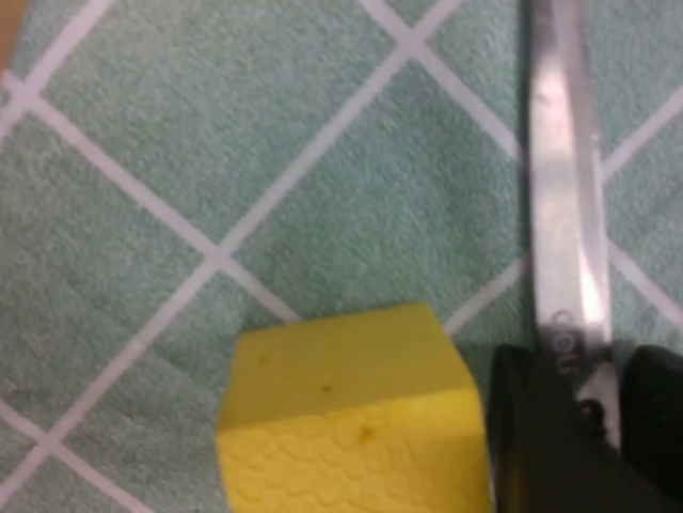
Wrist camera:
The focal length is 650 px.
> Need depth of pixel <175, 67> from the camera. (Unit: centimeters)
10.4 centimeters
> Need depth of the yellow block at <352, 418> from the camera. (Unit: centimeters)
7.6 centimeters
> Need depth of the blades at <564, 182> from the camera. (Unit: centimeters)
10.5 centimeters
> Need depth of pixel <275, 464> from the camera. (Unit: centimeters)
7.7 centimeters
